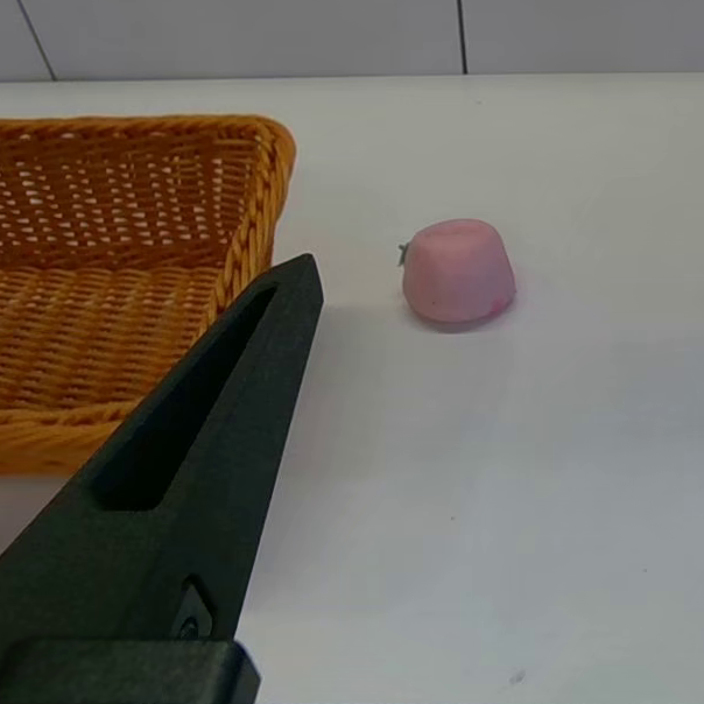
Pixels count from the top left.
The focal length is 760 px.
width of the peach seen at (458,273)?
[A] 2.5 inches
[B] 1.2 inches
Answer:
A
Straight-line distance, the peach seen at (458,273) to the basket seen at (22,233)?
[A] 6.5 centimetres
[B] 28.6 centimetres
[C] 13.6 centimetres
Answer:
B
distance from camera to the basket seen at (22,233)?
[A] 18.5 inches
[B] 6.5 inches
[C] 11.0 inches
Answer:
A
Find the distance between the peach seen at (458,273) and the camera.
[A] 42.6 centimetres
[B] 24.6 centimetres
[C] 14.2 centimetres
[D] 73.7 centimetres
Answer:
A
